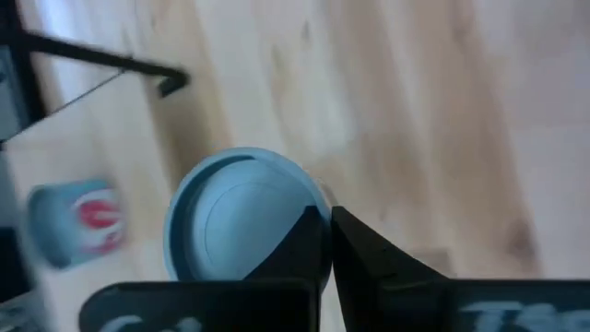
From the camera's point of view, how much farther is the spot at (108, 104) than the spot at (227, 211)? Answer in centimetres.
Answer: Looks like 11.1 centimetres.
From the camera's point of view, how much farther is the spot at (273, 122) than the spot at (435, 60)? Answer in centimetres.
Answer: Looks like 4.6 centimetres.
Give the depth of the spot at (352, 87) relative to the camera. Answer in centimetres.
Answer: Looks like 19.5 centimetres.
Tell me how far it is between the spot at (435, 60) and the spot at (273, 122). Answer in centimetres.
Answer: approx 11.3 centimetres
